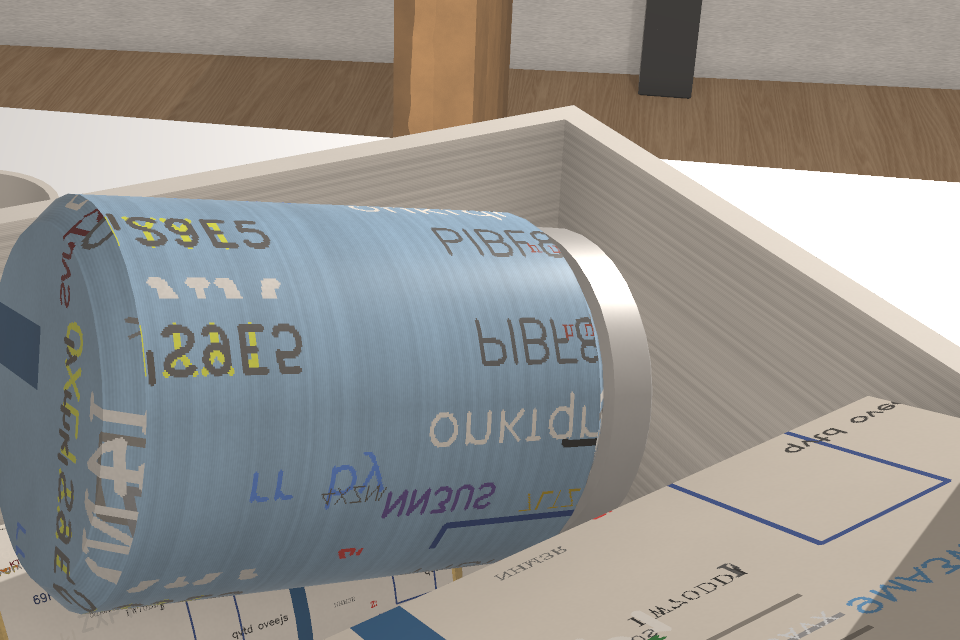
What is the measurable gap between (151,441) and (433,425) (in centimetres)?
6.1

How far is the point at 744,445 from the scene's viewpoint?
16.69 inches

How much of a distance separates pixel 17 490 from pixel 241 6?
8.790 feet

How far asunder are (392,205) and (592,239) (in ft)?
0.22

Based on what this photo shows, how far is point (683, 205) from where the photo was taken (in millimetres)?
424

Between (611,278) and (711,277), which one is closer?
(611,278)

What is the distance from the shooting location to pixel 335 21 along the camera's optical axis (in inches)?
113.78

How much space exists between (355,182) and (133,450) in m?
0.19

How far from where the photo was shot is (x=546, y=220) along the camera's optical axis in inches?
19.17

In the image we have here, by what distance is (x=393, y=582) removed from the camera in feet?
1.24

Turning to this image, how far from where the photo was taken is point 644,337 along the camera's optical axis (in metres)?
0.34

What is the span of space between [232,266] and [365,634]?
0.249ft

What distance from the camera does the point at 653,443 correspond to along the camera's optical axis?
467mm

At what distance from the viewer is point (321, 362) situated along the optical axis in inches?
11.30

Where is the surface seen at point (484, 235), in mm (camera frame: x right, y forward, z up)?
(1, 331, 19)

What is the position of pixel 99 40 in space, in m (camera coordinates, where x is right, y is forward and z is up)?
(-0.764, 2.926, 0.561)

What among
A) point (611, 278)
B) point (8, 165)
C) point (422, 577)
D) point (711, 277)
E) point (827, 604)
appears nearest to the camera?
point (827, 604)

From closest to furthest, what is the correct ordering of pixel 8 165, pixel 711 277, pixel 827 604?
1. pixel 827 604
2. pixel 711 277
3. pixel 8 165

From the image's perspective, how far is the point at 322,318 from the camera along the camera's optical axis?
0.29 metres

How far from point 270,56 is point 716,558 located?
275.5 cm

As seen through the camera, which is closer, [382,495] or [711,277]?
[382,495]

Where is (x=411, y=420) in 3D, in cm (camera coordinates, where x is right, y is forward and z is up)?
(-1.4, 29.8, -2.1)

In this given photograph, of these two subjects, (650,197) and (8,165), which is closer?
(650,197)
